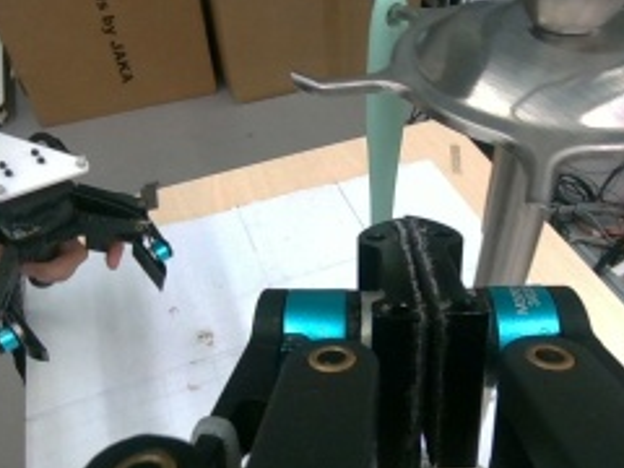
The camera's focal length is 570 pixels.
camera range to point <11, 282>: 0.39 m.
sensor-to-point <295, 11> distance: 1.91 m.
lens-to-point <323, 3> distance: 1.92 m.
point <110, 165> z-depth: 1.86 m.
